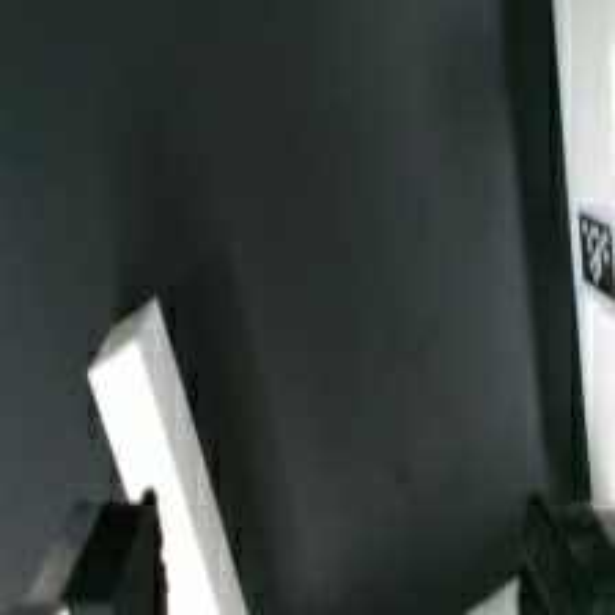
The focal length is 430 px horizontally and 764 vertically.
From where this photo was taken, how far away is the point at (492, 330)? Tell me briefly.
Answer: Roughly 8.3 in from the viewpoint.
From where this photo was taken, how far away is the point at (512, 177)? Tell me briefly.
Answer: Roughly 7.9 in from the viewpoint.
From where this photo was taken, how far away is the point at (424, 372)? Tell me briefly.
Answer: Roughly 8.3 in from the viewpoint.
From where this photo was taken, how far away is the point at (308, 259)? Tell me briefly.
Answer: Roughly 7.8 in from the viewpoint.
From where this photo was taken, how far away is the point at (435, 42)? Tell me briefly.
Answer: Roughly 7.3 in from the viewpoint.
